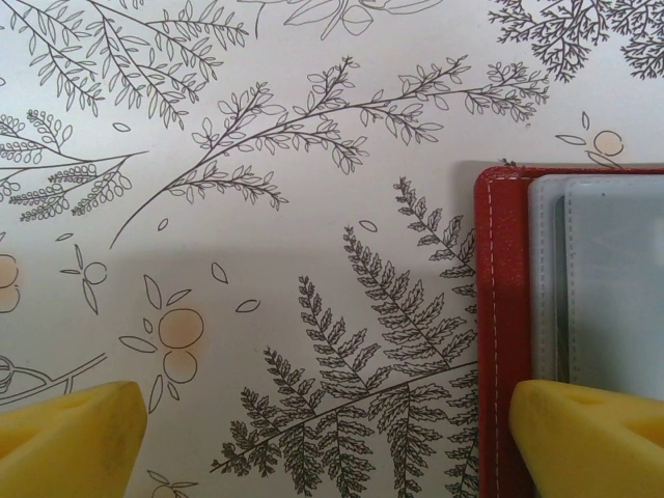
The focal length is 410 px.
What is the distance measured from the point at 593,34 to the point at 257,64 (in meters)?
0.10

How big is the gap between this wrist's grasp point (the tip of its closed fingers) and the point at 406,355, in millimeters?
20

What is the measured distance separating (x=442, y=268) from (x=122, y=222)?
91mm

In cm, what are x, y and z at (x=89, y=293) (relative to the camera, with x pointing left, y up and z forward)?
(7.0, -1.2, 11.4)

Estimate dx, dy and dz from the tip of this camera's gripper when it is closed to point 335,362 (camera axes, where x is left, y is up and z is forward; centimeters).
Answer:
(0.2, 0.5, 1.1)

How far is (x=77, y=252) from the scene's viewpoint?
11.6 centimetres

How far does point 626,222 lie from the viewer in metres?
0.09

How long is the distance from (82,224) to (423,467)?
0.12 m

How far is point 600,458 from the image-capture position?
0.07m

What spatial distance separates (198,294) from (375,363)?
51 mm

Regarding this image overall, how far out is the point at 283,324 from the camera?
108 mm

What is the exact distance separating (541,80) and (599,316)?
6.6 centimetres

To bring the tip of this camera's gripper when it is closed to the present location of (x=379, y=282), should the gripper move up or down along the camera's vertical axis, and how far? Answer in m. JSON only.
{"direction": "up", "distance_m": 0.026}

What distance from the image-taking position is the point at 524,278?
96 mm

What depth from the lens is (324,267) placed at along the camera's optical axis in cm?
10.9

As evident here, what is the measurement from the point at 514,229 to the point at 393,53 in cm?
6.2

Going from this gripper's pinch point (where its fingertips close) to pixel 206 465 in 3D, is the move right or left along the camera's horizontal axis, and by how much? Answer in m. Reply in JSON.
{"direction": "left", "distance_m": 0.035}

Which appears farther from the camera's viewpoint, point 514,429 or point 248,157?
point 248,157

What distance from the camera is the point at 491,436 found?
0.10 metres

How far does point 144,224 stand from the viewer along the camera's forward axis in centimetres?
11.5

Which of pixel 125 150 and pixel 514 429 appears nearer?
pixel 514 429

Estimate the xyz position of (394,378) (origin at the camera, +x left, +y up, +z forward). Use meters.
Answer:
(-0.015, -0.033, 0.103)

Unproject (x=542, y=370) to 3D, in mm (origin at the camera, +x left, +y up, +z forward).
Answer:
(-48, -28, 93)

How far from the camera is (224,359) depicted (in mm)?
108
